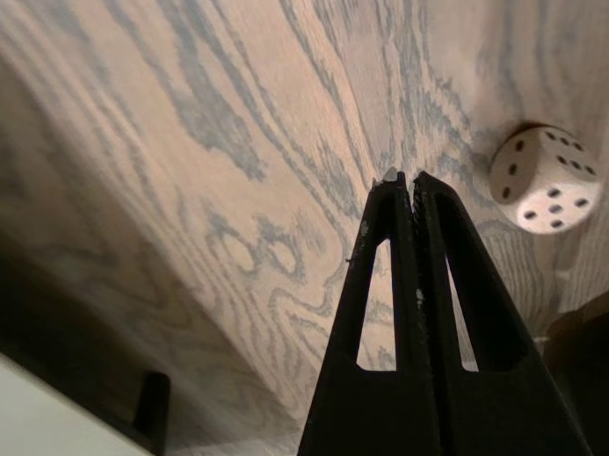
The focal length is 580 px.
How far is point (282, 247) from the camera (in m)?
0.431
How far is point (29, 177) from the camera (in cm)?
35.8
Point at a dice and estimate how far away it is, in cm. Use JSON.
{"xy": [544, 179], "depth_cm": 32.5}
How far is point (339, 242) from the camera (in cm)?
43.0
